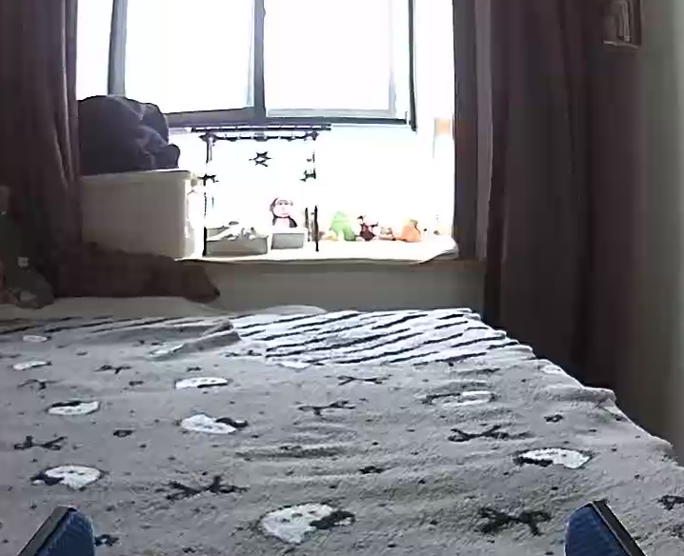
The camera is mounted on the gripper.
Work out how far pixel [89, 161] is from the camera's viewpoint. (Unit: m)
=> 1.92
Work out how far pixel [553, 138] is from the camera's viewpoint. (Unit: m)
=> 1.83
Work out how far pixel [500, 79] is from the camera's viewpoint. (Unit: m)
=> 1.86
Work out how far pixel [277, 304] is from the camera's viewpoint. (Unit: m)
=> 1.98
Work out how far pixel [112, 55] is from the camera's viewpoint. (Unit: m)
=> 2.52
